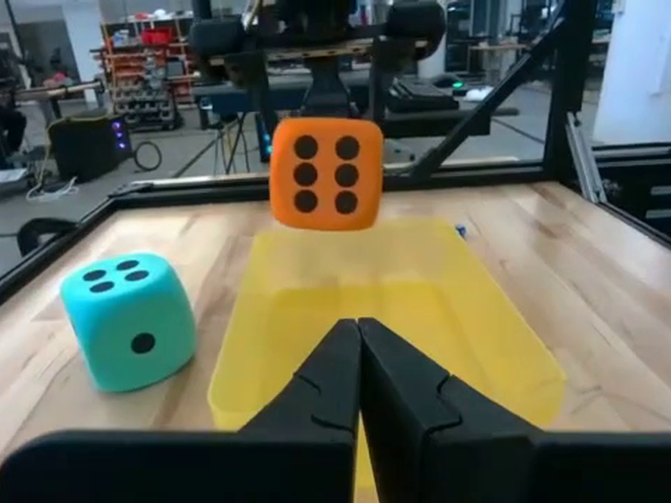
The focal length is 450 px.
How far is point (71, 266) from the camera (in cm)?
56.4
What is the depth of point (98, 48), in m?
4.936
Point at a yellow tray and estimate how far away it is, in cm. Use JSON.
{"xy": [399, 273], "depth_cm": 47.5}
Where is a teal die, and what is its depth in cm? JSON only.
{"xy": [125, 299], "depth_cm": 31.9}
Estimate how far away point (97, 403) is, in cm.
33.5
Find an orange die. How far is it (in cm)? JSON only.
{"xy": [327, 148], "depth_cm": 32.0}
